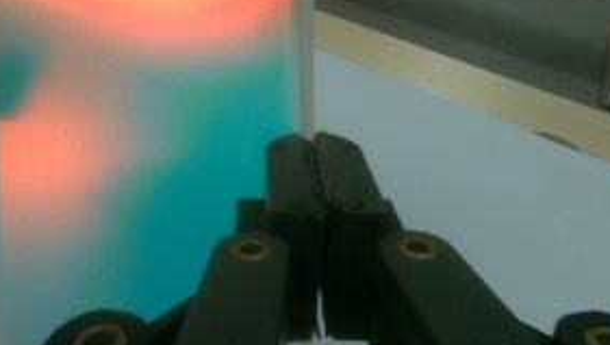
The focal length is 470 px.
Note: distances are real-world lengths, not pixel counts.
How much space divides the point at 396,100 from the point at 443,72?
0.102m

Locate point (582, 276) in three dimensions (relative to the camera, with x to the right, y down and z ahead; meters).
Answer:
(0.152, 0.057, 0.276)

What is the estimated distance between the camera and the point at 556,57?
5.849 ft

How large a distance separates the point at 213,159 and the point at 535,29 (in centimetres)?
211.5

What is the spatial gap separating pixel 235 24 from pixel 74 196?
0.049 m

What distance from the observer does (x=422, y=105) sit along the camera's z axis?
0.367m

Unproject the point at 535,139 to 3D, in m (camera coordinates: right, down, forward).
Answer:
(0.166, -0.024, 0.353)

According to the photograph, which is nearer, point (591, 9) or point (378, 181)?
point (378, 181)

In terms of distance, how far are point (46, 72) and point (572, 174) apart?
0.336 m

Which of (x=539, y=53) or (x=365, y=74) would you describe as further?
(x=539, y=53)

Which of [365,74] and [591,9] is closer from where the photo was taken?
[365,74]

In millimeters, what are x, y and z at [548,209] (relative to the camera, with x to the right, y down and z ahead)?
(151, 22, 308)

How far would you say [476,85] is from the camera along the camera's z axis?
43.5 cm

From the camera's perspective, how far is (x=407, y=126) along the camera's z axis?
0.348 meters

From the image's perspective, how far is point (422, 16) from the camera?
1875 mm

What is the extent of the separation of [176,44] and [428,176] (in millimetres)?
248

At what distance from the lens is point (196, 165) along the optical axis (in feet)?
0.330

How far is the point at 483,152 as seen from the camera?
338 mm

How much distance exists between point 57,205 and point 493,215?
0.871ft

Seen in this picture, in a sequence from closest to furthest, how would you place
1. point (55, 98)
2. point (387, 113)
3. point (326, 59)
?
point (55, 98) < point (387, 113) < point (326, 59)

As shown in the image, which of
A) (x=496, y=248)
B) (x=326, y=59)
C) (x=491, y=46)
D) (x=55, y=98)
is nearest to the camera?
(x=55, y=98)

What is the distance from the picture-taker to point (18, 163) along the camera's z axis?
0.294 feet

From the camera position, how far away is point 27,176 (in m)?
0.090
